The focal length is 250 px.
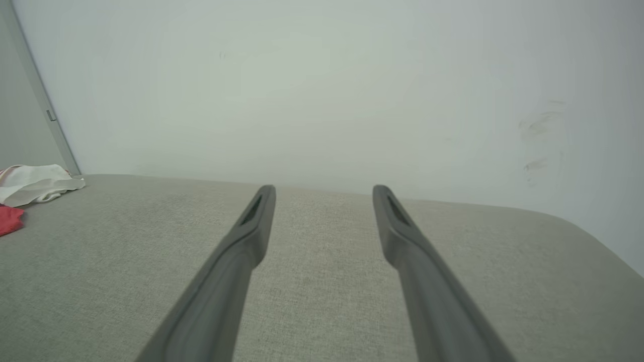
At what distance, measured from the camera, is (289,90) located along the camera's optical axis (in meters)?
0.59

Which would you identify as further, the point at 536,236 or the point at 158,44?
the point at 158,44

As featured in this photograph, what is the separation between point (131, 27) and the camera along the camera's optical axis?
0.60 m

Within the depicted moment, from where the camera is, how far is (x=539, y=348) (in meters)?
0.20

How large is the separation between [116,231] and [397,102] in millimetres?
568

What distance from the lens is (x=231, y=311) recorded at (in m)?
0.07

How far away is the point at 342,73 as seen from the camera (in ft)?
1.81

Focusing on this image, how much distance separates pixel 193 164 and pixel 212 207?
0.40 metres

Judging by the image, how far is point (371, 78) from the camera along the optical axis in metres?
0.55

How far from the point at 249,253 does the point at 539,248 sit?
0.40 metres

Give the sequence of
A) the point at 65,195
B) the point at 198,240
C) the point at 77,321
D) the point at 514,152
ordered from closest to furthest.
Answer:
the point at 77,321 < the point at 198,240 < the point at 65,195 < the point at 514,152

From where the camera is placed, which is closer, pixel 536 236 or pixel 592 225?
pixel 536 236

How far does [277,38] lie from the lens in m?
0.55

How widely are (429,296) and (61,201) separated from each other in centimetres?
62.1

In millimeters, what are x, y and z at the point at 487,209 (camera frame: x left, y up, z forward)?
(-293, -53, 425)

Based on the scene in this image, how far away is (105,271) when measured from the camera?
27.2cm

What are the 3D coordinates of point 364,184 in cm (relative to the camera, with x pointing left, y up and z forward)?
(-11.4, -1.4, 64.9)
